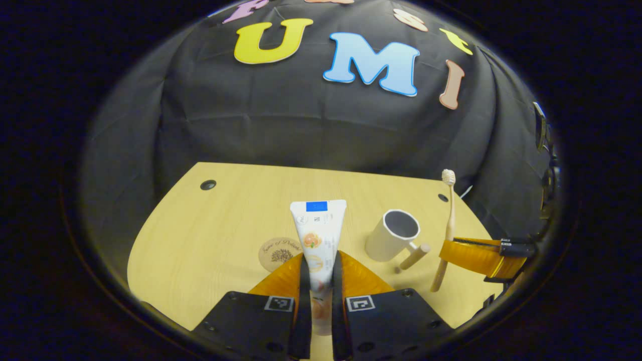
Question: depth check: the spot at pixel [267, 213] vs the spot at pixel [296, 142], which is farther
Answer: spot at pixel [296, 142]

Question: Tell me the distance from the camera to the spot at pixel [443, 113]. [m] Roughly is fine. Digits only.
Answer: 0.57

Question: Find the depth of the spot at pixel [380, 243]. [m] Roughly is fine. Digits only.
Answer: 0.28

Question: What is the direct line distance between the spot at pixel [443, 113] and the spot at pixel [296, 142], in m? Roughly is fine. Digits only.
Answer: 0.77

